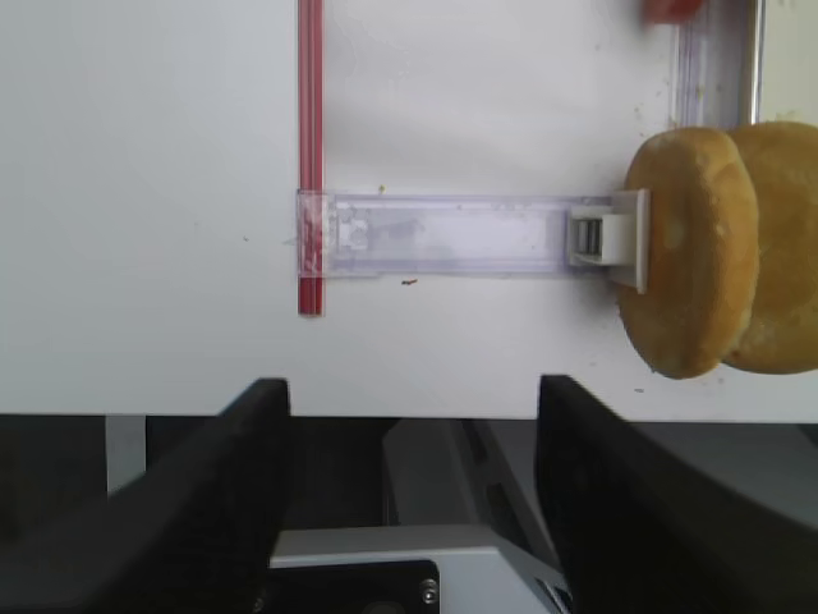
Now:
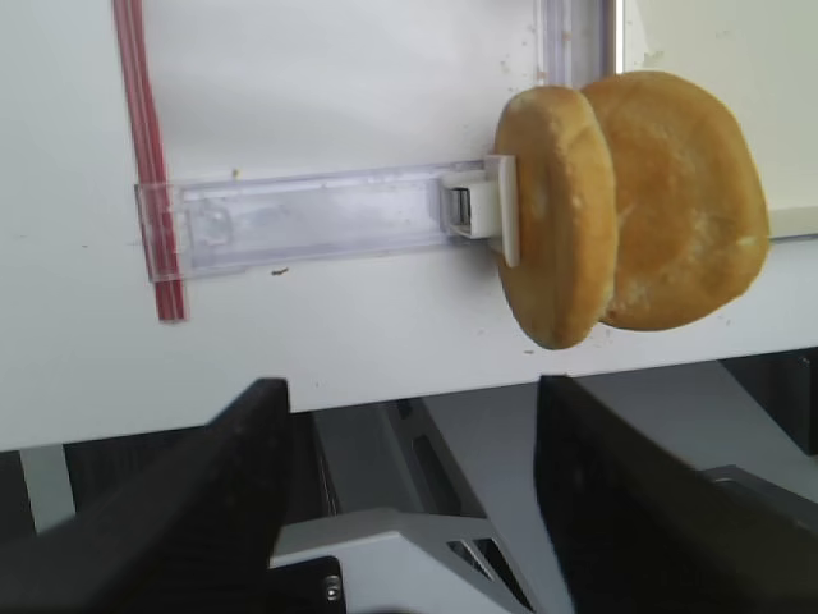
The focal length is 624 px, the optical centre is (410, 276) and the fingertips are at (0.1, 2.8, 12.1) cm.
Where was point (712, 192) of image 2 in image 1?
out of view
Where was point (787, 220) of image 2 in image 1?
out of view
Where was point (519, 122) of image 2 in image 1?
[658, 158]
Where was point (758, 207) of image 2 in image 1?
out of view
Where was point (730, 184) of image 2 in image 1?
out of view
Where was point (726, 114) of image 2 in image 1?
out of view
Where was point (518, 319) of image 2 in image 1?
[638, 349]
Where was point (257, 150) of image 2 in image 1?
[404, 170]
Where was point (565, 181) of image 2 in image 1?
[709, 210]
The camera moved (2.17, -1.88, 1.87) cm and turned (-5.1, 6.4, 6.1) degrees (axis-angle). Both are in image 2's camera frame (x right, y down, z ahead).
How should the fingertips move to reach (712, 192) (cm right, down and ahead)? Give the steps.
In image 1: out of view, so can't triangulate
Depth by eye: about 19.7 cm
Right of the camera = (x - centre x) * depth / focal length = (712 - 410) * 19.7 / 624 = 9.5 cm
Down from the camera = (y - centre y) * depth / focal length = (192 - 276) * 19.7 / 624 = -2.7 cm
Offset = (right, down, depth) - fingertips = (9.5, -2.7, 19.7) - (0.1, 2.8, 12.1) = (9.4, -5.5, 7.6) cm
Between the fingers? no
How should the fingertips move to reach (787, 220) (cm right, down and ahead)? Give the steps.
In image 1: out of view, so can't triangulate
Depth by eye: about 28.3 cm
Right of the camera: about 16.9 cm
Down from the camera: about -2.5 cm
Offset = (right, down, depth) - fingertips = (16.9, -2.5, 28.3) - (0.1, 2.8, 12.1) = (16.8, -5.3, 16.2) cm
Between the fingers? no
